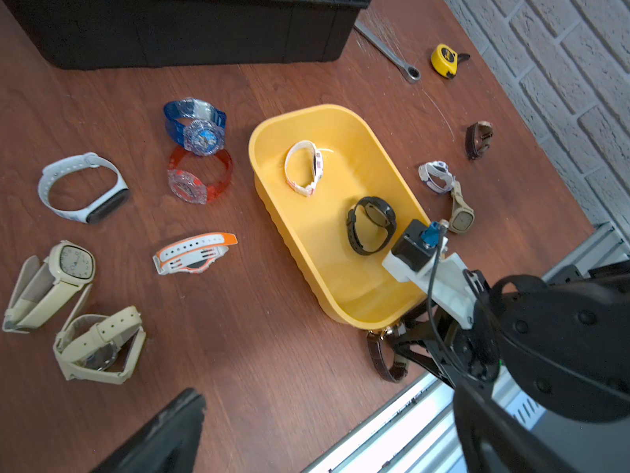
The camera sees the spot at pixel (38,323) at a depth of 23 centimeters.
The spot at pixel (509,135) appears at a camera distance of 53 centimeters.
Seen from the camera, the spot at pixel (622,397) lies at a depth of 11 centimeters.
The spot at pixel (275,311) has a depth from the camera of 29 centimeters.
The estimated depth of the spot at pixel (200,348) from the camera is 26 centimeters.
distance from the spot at pixel (200,348) to the spot at pixel (38,323) is roughly 12 centimeters
Seen from the camera, the spot at pixel (268,458) lies at a depth of 25 centimeters.
The range from the camera to the spot at pixel (89,110) is 31 centimeters.
